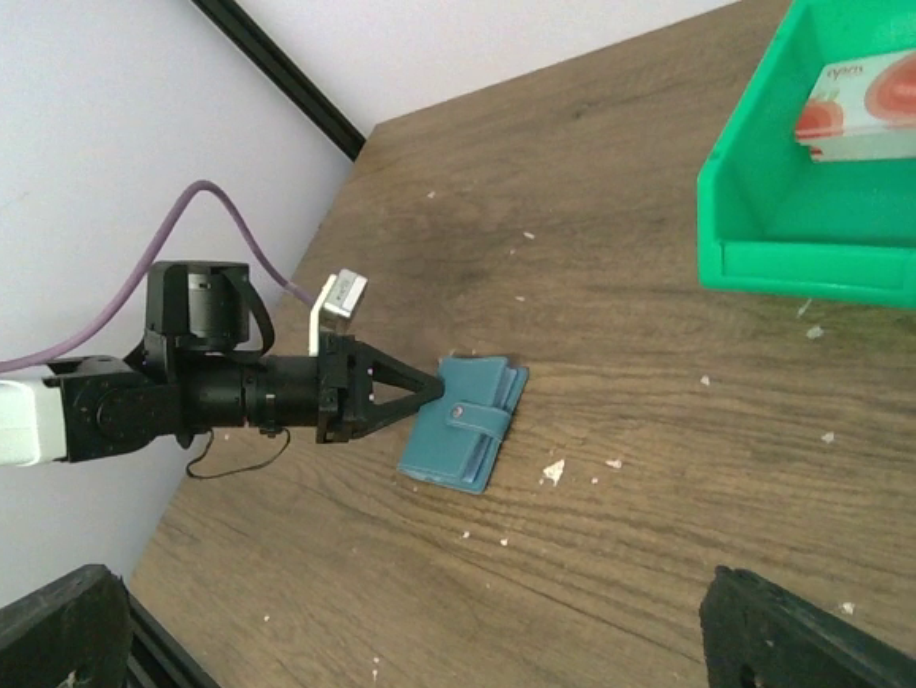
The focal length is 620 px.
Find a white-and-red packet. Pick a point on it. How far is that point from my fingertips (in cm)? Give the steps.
Where the fingertips would meet: pixel (415, 603), depth: about 9.5 cm
White-and-red packet: pixel (853, 99), depth: about 36.9 cm
Ahead = object depth - fingertip depth = 36.9 - 9.5 = 27.4 cm
Right of the fingertips: about 26.8 cm
Down from the fingertips: about -20.4 cm
Total distance = sqrt(ahead^2 + right^2 + down^2) = sqrt(27.4^2 + 26.8^2 + (-20.4)^2) = 43.4 cm
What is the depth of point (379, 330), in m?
0.639
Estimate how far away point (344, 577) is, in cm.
49.9
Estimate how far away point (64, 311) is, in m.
0.723
